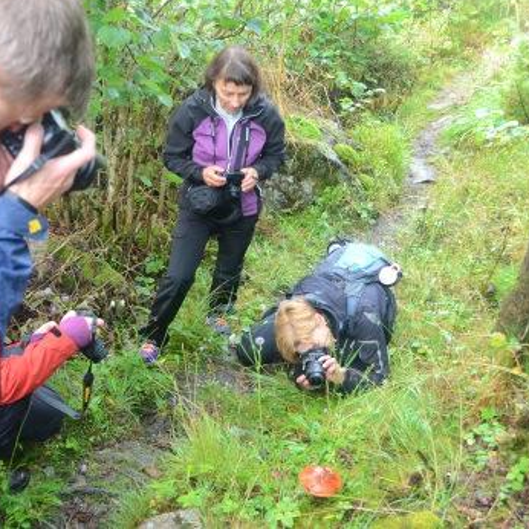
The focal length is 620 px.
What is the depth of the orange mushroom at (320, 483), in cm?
251.4
